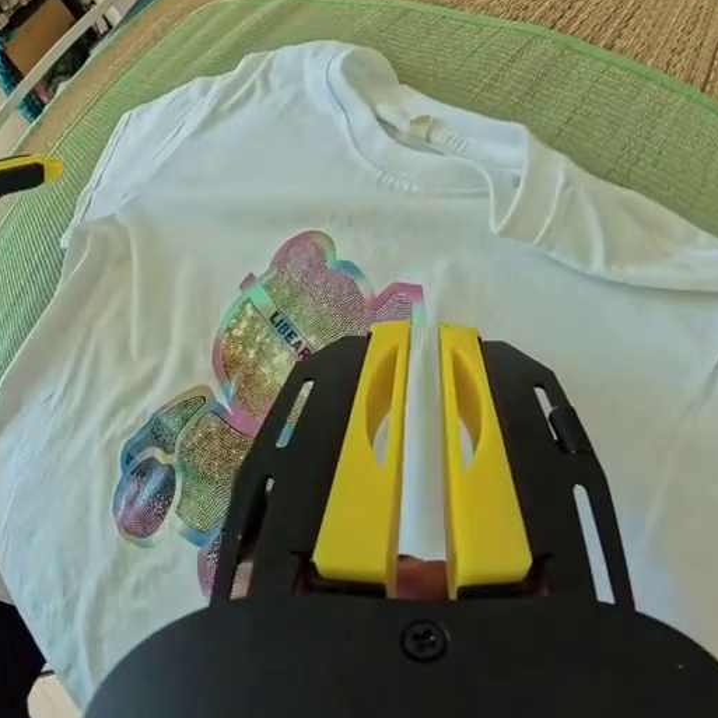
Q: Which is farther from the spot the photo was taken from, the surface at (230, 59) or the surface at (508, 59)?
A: The surface at (230, 59).
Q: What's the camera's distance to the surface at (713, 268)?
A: 15.4 centimetres.
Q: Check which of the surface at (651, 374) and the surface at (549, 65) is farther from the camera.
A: The surface at (549, 65).
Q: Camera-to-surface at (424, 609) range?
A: 5.0 centimetres.
